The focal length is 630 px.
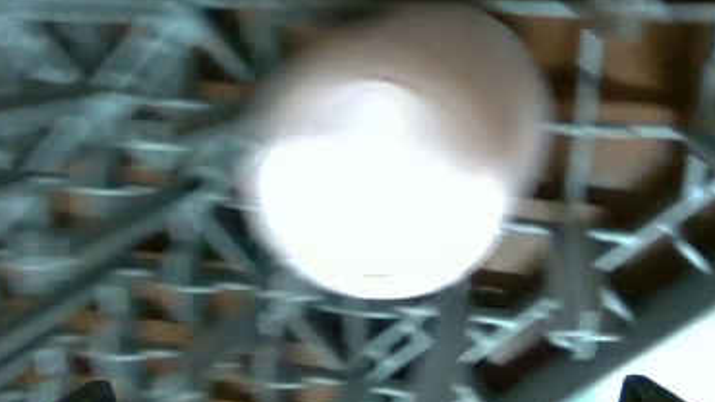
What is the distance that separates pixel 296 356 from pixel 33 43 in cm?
16.4

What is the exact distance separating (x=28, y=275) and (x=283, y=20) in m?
0.166

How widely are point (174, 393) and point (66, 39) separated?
0.518ft

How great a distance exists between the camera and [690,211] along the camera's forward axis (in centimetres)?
20.5

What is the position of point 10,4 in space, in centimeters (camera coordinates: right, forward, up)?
(-13.5, 24.6, 7.6)

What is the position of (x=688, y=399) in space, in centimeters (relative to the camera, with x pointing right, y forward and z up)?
(12.7, 23.5, -7.6)

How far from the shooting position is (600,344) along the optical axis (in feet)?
0.720

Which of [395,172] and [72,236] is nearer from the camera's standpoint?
[395,172]

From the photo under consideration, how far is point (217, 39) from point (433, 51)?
125 mm

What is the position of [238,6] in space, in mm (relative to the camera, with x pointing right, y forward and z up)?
(-42, 225, 70)

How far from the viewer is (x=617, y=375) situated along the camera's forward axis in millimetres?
209

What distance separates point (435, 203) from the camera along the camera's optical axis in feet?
0.426

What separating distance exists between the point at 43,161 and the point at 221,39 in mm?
101

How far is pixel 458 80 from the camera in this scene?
12.6 cm

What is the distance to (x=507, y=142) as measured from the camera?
0.129 meters

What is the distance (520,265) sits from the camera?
23.3 cm

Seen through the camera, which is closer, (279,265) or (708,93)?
(708,93)

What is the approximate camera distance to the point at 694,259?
0.208 meters

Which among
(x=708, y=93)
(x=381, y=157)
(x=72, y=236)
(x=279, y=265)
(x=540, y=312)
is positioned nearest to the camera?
(x=381, y=157)

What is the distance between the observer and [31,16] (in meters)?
0.250

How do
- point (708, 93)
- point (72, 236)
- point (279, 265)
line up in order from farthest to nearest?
point (72, 236), point (279, 265), point (708, 93)

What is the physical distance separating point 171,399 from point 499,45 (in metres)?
0.217

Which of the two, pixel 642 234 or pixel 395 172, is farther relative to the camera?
pixel 642 234
